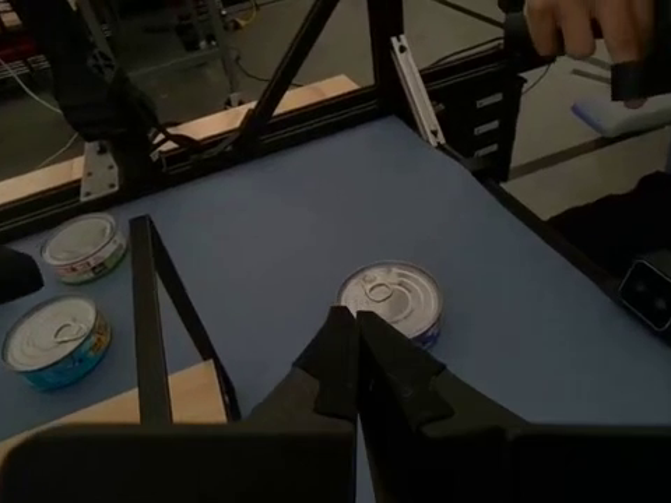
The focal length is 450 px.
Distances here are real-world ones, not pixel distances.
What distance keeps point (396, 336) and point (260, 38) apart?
12.729 ft

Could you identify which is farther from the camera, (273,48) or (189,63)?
(273,48)

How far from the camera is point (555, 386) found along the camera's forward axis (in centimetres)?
32.7

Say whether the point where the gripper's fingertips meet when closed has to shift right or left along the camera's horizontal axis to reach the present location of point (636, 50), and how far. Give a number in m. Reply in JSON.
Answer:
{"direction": "right", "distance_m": 0.164}

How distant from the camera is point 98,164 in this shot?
62.2 centimetres

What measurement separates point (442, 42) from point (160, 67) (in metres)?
1.83

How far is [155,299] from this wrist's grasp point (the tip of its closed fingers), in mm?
121

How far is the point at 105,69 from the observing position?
502 mm

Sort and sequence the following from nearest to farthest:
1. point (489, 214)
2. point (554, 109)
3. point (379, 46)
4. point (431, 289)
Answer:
point (431, 289), point (489, 214), point (379, 46), point (554, 109)

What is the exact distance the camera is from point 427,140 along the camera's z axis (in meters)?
0.59

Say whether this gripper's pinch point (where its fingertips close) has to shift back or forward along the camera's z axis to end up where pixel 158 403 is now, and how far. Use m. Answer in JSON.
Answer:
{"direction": "forward", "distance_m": 0.047}

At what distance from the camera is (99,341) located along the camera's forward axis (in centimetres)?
39.9

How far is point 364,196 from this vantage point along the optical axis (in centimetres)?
52.4

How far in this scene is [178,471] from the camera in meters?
0.04

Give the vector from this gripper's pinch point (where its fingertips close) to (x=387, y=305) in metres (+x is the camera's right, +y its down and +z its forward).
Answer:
(0.035, 0.023, 0.258)

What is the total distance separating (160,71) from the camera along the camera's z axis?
295.9 centimetres

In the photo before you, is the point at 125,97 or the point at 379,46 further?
the point at 379,46

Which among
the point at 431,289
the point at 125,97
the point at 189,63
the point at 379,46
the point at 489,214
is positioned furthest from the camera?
the point at 189,63

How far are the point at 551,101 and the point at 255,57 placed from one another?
6.652ft

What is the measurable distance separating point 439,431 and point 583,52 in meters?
0.30

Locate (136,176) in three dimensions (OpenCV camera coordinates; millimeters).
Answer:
(-260, -98, 583)

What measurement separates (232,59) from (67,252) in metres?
3.08

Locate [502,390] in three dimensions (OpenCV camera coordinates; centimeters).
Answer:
(12.1, 10.1, 33.1)

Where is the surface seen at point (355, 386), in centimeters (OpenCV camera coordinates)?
(0.3, 2.1, 6.9)

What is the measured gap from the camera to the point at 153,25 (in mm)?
3027

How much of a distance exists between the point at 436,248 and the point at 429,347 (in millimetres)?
119

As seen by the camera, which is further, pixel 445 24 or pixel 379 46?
pixel 445 24
